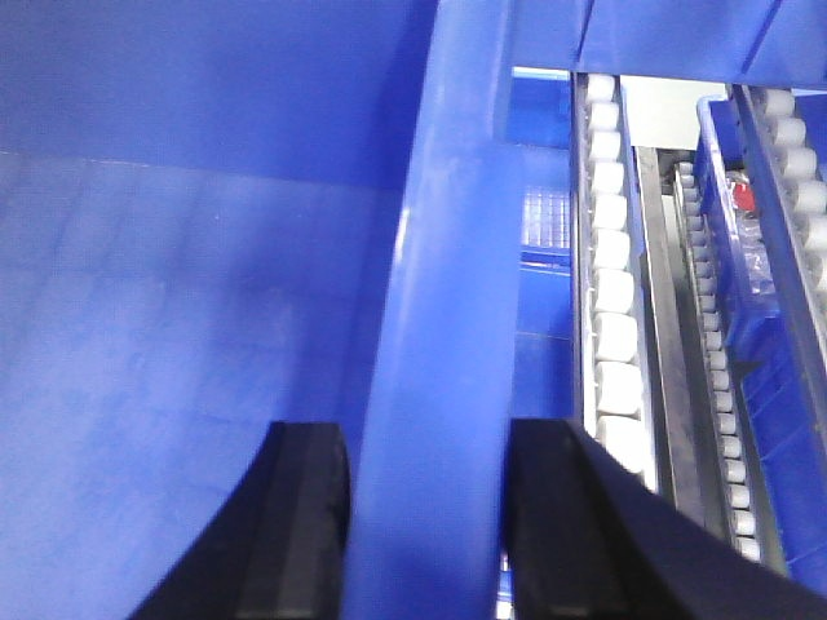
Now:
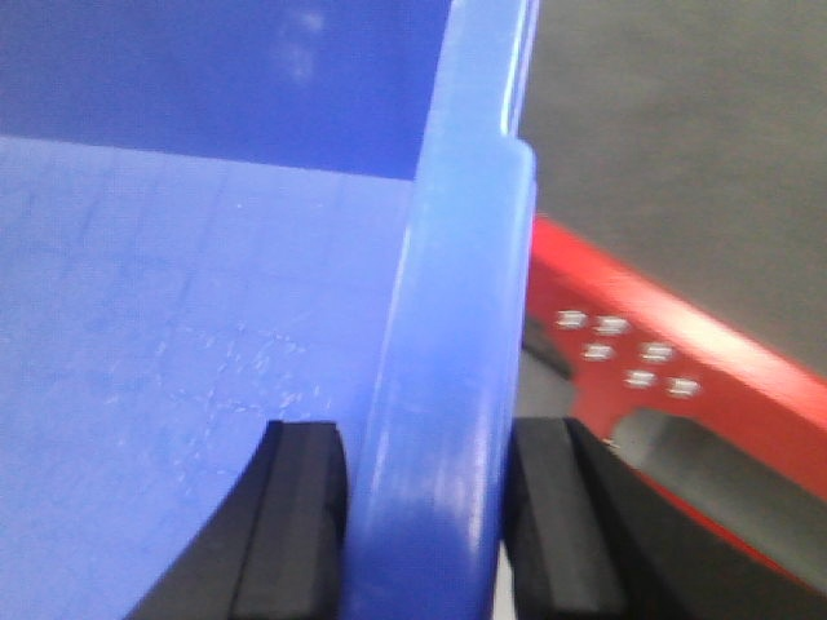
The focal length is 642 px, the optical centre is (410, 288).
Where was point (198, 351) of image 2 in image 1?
[186, 360]
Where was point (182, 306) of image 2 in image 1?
[171, 315]
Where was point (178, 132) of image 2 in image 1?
[170, 143]
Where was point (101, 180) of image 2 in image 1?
[91, 189]
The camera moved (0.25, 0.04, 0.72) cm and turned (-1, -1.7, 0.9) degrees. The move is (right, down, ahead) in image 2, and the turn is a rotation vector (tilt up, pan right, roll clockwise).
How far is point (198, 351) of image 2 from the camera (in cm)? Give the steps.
In image 1: (186, 360)
Lens distortion: small
Corrected for the turn = (186, 360) rotated by (1, 1.7, -0.9) degrees = (209, 351)
Shift in x = 209 - 198 = 11 px
Pixels from centre = 209 - 410 = -201 px
Depth = (focal length * move right - pixels from centre * move ahead) / shift = (642 * 0.25 - (-201) * 0.72) / 11 = (160.5 - (-144.72)) / 11 = 305.22 / 11 = 27.7 cm
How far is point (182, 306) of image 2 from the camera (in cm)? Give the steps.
In image 1: (171, 315)
Lens distortion: small
Corrected for the turn = (171, 315) rotated by (1, 1.7, -0.9) degrees = (193, 307)
Shift in x = 193 - 182 = 11 px
Pixels from centre = 193 - 410 = -217 px
Depth = (focal length * move right - pixels from centre * move ahead) / shift = (642 * 0.25 - (-217) * 0.72) / 11 = (160.5 - (-156.24)) / 11 = 316.74 / 11 = 28.8 cm
